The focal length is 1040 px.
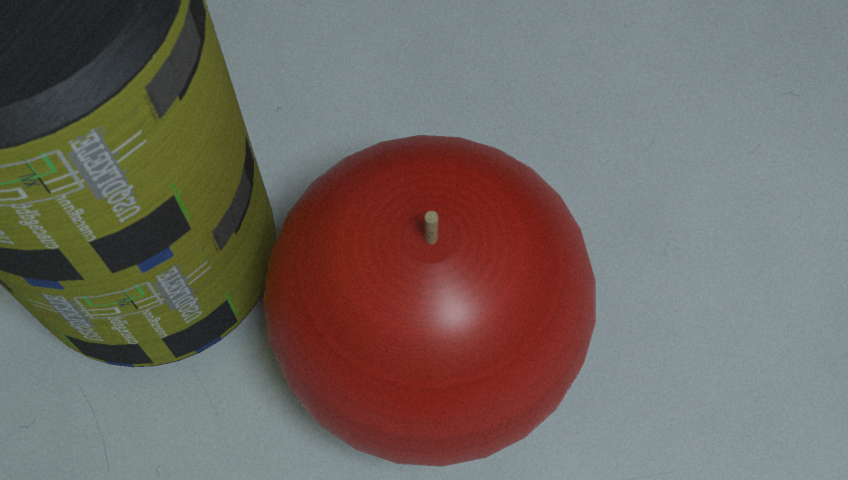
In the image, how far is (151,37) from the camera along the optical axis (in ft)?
0.534

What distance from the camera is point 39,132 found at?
0.157 meters

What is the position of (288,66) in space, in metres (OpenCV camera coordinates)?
(-0.039, -0.050, 0.300)

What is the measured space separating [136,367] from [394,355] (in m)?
0.093

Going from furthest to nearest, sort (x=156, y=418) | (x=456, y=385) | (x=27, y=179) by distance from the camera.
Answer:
1. (x=156, y=418)
2. (x=456, y=385)
3. (x=27, y=179)

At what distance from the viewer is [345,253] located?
206 mm

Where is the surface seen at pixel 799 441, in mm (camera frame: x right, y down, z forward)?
(93, 50, 257)

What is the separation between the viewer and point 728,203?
0.928 feet

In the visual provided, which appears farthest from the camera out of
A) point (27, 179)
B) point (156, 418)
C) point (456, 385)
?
point (156, 418)

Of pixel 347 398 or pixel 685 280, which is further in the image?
pixel 685 280

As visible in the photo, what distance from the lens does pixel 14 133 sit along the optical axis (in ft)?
0.511

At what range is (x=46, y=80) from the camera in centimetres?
15.6

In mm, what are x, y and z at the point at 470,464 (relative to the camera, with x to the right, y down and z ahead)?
(11, 55, 255)

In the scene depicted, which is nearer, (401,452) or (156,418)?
(401,452)

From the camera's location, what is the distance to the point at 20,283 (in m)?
0.211

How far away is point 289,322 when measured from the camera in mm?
213

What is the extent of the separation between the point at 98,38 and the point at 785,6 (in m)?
0.221

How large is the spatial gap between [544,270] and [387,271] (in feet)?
0.104

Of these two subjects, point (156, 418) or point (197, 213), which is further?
point (156, 418)

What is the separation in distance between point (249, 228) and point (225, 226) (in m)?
0.016

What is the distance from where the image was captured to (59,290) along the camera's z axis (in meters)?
0.210

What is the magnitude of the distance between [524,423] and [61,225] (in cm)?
10.0

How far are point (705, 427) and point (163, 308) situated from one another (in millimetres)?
135
